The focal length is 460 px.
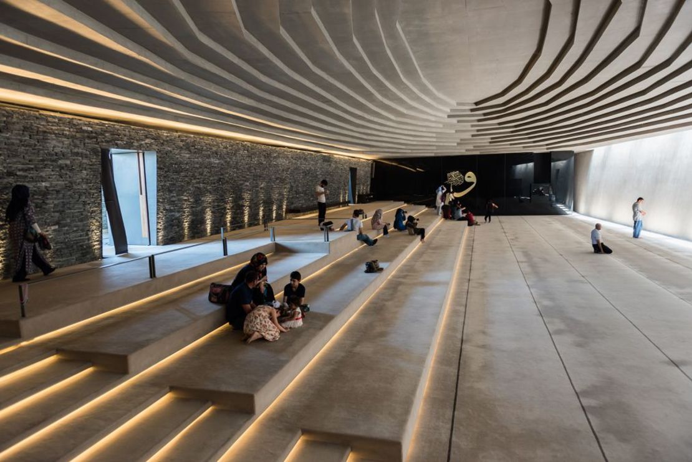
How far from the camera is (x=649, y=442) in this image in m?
3.74

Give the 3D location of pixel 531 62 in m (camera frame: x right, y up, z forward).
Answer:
(3.49, 3.17, 8.64)

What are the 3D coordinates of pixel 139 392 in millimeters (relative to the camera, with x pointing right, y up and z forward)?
(-1671, -1309, 3725)

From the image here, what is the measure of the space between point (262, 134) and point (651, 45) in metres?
8.78

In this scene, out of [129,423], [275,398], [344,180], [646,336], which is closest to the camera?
[129,423]

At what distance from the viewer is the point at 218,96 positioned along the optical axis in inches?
323

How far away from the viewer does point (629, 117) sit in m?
13.2

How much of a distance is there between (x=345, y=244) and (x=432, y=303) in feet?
12.3

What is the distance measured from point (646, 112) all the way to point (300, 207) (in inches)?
440

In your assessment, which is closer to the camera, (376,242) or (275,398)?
(275,398)

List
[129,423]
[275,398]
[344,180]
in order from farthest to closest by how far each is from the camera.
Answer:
1. [344,180]
2. [275,398]
3. [129,423]

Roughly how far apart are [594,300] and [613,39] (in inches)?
170

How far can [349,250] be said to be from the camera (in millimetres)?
10867

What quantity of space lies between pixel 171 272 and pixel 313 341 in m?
2.85

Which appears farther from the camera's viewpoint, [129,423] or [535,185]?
[535,185]

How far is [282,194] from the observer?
16250 millimetres

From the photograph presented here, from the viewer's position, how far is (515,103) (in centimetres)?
1266

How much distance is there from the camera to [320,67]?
25.5 feet

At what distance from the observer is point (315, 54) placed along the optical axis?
701 cm

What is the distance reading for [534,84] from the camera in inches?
408

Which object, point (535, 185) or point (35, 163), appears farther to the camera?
point (535, 185)

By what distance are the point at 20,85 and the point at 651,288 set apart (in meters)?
10.9

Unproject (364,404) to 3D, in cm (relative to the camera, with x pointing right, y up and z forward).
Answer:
(16, -148, 392)
